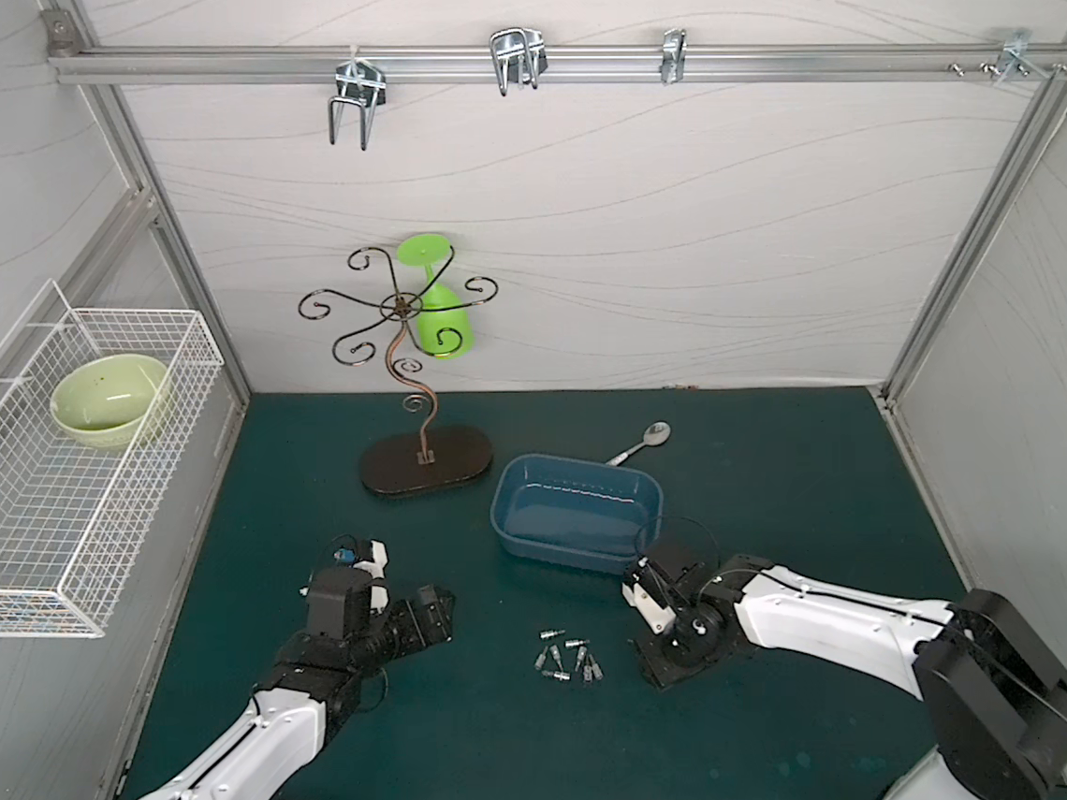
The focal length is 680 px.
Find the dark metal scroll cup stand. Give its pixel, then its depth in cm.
(400, 470), 109.3 cm
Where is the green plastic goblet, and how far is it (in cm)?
(443, 329), 84.6 cm
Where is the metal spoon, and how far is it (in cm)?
(657, 432), 116.1 cm
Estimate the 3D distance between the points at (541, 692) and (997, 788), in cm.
54.9
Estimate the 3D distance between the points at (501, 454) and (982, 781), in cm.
80.6
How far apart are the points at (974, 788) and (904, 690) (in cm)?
7.6
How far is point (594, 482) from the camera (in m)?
1.08
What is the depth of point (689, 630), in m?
0.67
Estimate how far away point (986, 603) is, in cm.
49.9
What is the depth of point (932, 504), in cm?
113.8
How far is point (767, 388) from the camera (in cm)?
127.2
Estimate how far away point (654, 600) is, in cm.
74.5
